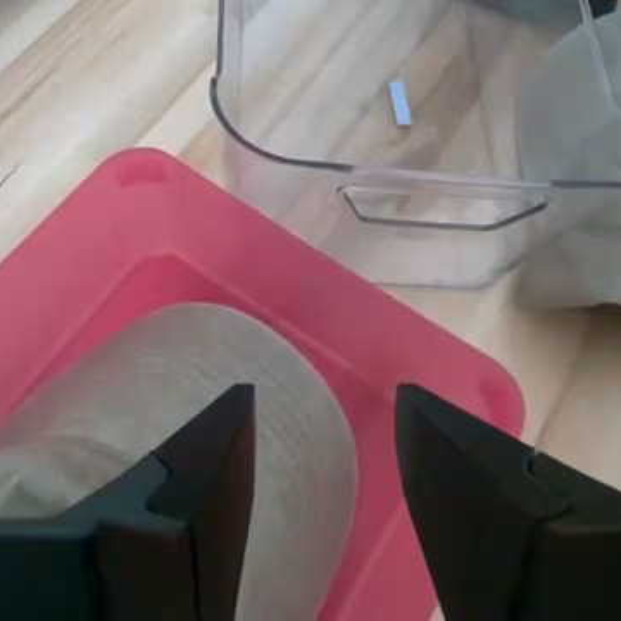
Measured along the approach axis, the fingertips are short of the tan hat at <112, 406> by 4in.
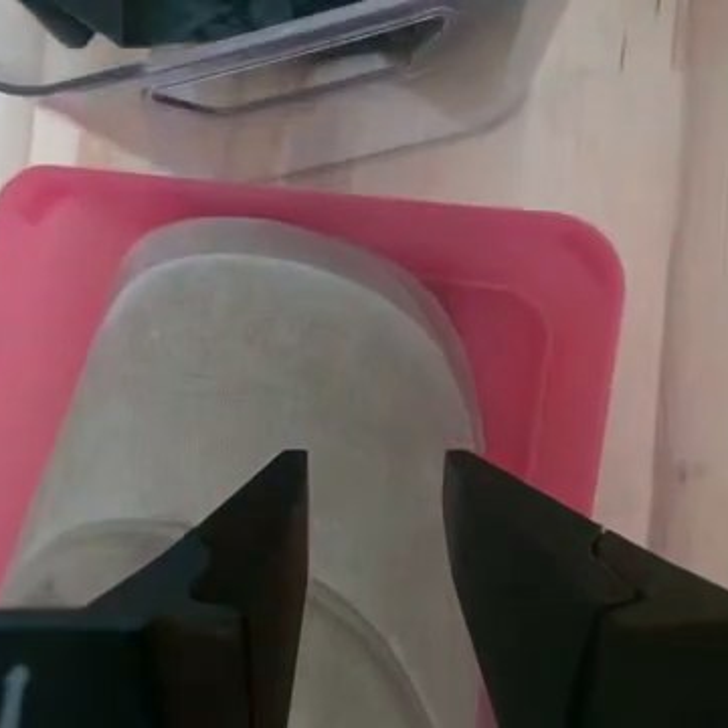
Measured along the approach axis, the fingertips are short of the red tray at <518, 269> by 5in.
